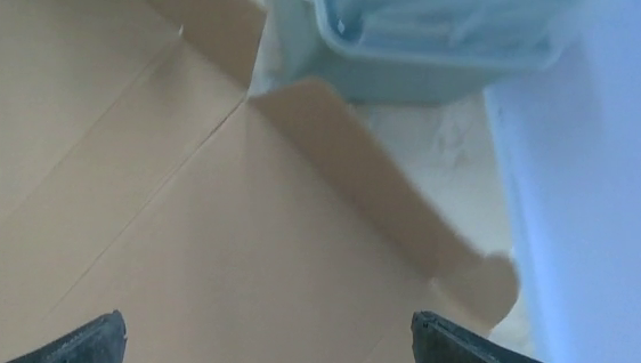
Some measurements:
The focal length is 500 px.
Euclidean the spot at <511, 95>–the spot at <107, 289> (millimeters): 452
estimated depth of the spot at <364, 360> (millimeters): 338
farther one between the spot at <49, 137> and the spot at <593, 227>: spot at <593, 227>
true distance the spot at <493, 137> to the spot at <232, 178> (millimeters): 327
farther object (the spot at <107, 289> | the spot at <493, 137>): spot at <493, 137>
